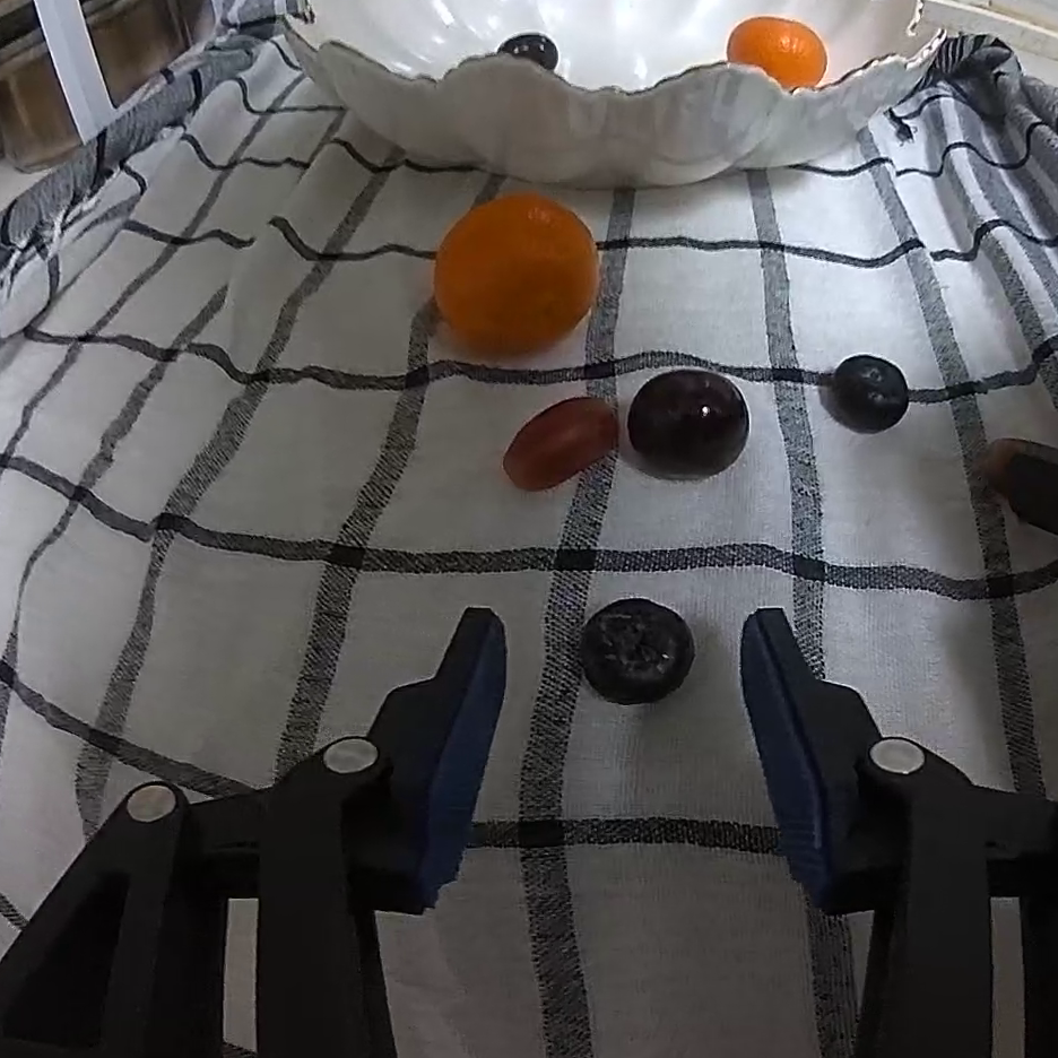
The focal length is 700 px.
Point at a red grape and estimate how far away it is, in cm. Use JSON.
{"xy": [558, 444], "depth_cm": 16.3}
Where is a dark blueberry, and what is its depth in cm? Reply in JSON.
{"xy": [635, 651], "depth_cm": 13.3}
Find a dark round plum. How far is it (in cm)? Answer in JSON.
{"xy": [688, 426], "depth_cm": 15.9}
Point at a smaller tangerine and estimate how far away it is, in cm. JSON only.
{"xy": [777, 49], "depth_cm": 26.6}
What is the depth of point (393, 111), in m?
0.20
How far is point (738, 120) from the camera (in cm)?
18.8
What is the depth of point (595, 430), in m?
0.17
